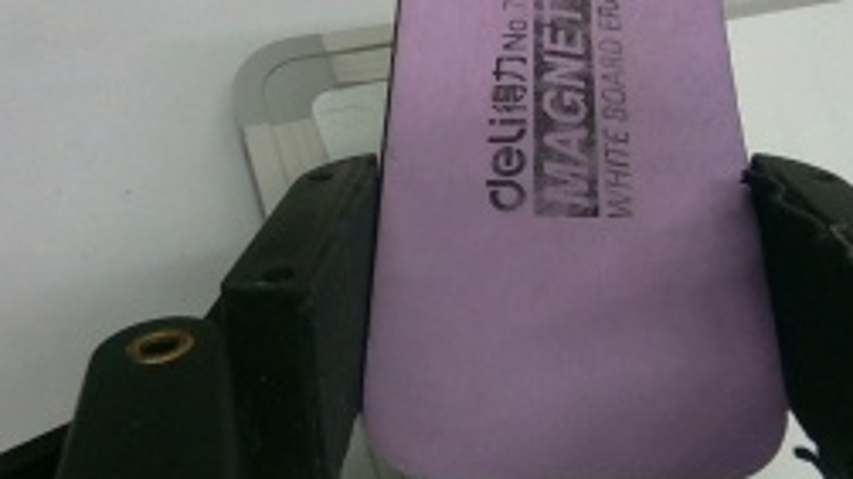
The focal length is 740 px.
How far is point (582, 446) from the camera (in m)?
0.080
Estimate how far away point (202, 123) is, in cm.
18.2
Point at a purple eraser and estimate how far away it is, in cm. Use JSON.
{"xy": [576, 348], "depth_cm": 8.3}
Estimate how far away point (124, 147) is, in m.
0.175
